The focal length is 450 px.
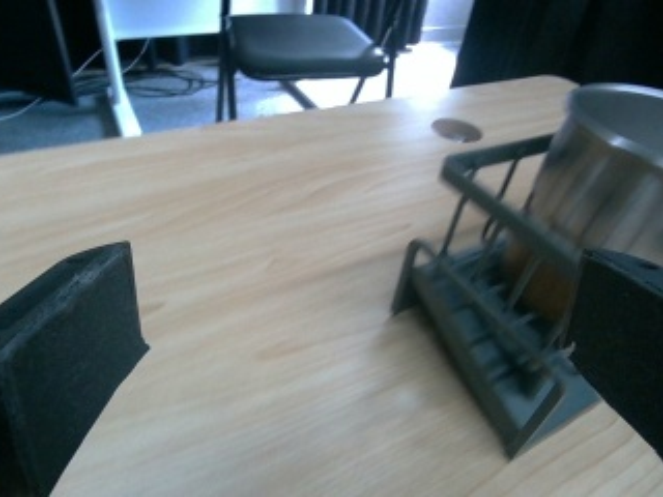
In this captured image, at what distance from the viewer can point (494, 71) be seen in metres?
1.445

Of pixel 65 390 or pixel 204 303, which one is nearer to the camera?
pixel 65 390

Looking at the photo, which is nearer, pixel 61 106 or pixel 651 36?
pixel 651 36

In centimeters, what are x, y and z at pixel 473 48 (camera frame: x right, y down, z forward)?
(44.0, -62.3, 141.9)

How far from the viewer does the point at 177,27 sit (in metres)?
1.588

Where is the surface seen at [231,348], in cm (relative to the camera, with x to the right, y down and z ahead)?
(-5.2, 5.2, 23.0)

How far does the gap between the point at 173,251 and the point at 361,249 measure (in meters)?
0.121

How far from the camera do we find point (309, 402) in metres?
0.213

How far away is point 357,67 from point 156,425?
1.035m

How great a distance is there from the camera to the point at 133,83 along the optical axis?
71.75 inches

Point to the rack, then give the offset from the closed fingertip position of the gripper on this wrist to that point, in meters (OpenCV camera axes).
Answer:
(492, 342), offset (0.072, 0.037, 0.104)

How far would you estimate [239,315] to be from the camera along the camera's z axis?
24.7 cm

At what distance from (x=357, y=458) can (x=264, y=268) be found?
125mm

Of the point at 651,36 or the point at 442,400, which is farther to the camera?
the point at 651,36

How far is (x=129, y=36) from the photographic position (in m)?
1.539

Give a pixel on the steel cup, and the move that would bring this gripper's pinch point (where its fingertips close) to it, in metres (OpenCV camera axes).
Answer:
(643, 195), offset (0.101, -0.025, 0.042)

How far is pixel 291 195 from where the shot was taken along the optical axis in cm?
33.7

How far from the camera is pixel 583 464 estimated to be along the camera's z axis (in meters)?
0.207

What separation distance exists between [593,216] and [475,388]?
3.71 inches
